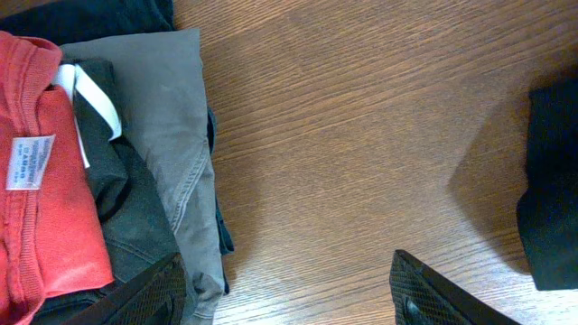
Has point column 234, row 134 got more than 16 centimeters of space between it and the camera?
yep
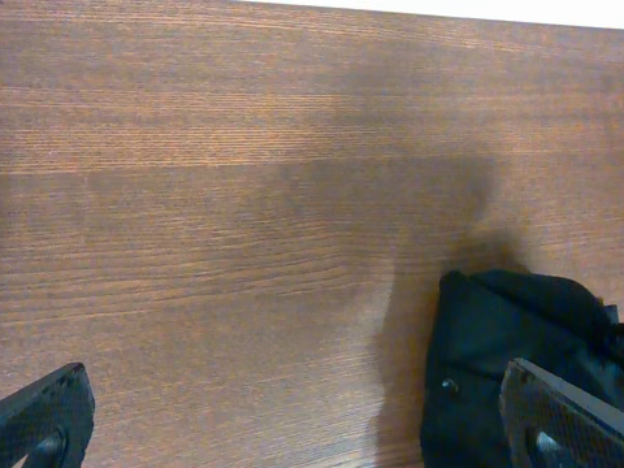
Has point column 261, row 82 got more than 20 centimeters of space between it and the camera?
yep
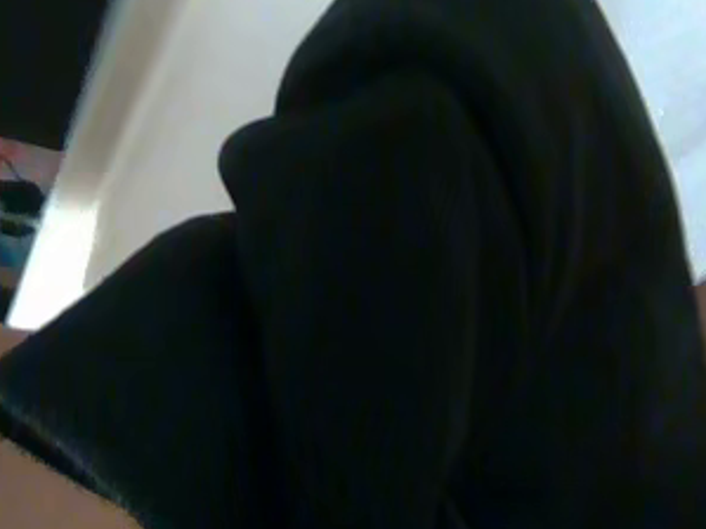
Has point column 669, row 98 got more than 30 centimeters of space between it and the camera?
yep
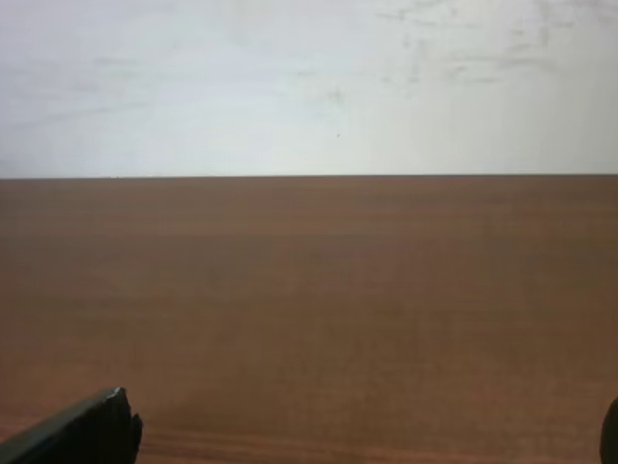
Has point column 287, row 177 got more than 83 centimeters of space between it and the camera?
nope
